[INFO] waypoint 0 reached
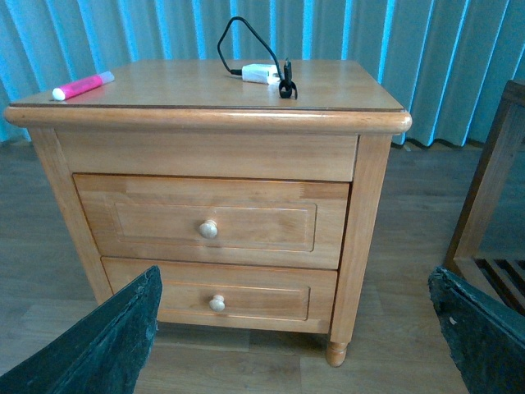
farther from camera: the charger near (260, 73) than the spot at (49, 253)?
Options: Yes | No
No
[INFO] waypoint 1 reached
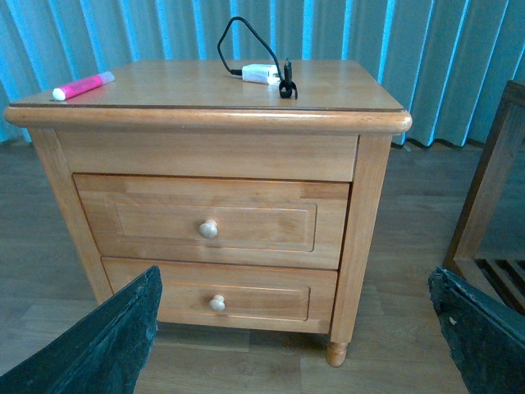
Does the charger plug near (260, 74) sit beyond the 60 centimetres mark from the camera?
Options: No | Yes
No
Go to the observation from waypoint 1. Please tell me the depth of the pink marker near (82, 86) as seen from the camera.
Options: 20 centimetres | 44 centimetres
44 centimetres
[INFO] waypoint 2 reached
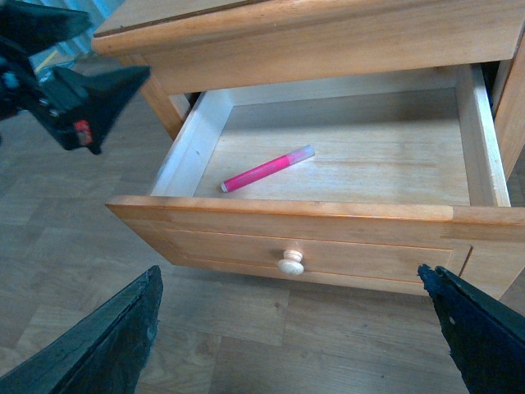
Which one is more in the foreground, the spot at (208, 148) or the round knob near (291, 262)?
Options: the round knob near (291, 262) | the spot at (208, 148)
the round knob near (291, 262)
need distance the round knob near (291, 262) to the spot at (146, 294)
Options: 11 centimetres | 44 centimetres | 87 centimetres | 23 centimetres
23 centimetres
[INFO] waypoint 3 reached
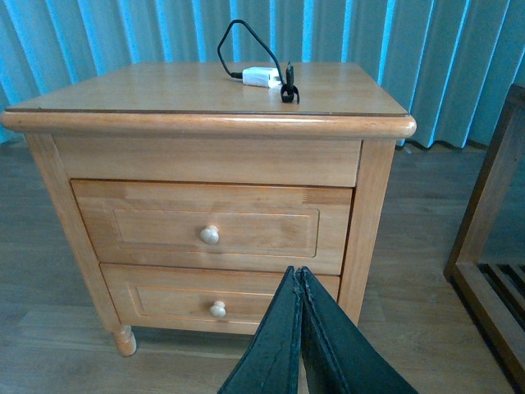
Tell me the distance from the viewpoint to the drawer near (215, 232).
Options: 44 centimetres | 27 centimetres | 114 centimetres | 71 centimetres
44 centimetres
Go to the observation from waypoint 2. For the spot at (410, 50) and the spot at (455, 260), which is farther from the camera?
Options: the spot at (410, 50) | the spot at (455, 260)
the spot at (410, 50)
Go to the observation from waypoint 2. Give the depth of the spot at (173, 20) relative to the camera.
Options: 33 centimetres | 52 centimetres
33 centimetres
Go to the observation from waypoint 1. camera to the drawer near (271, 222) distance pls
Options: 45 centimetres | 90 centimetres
45 centimetres
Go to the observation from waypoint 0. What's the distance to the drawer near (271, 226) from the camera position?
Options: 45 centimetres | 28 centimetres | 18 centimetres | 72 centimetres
45 centimetres
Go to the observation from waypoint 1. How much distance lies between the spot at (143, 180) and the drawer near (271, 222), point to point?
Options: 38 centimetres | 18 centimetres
18 centimetres
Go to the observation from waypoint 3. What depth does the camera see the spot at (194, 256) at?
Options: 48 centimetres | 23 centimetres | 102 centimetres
48 centimetres
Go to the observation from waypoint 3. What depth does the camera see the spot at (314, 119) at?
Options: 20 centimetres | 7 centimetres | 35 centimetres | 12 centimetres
35 centimetres
